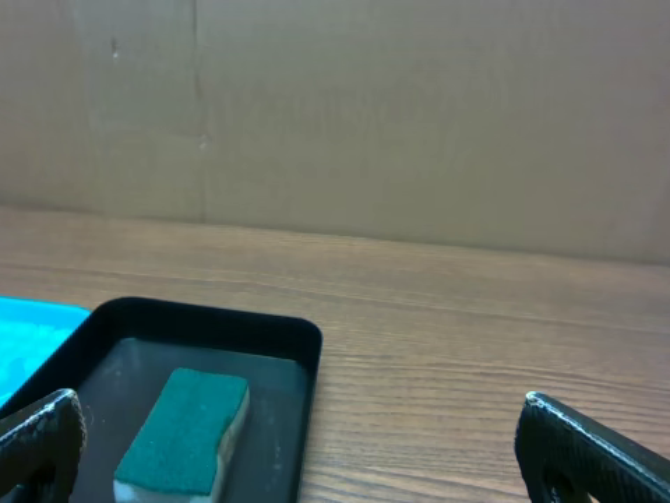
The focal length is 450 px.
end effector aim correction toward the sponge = Left: 0.071 m and down: 0.145 m
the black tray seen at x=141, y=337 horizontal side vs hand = Left
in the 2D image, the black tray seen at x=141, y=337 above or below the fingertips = Above
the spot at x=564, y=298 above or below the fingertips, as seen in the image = Above
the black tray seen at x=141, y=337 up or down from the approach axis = Down
